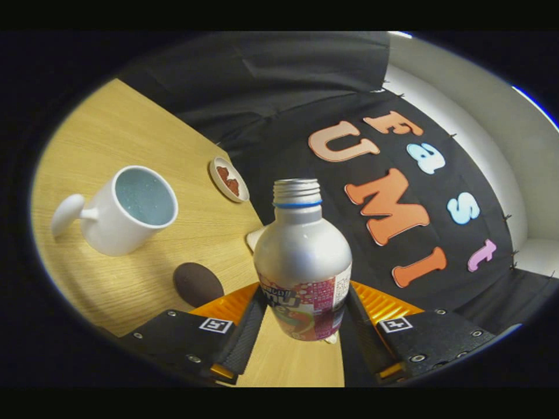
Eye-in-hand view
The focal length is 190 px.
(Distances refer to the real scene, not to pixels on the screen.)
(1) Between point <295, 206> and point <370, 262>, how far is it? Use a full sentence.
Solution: Measured in 3D, the distance from point <370, 262> to point <295, 206> is 73.5 centimetres.
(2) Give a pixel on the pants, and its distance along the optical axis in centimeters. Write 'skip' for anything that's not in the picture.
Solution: skip
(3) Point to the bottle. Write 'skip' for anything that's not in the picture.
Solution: <302, 256>
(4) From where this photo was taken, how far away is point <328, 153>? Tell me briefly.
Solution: Point <328, 153> has a depth from the camera of 83.1 centimetres.
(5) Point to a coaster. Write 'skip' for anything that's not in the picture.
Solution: <197, 284>
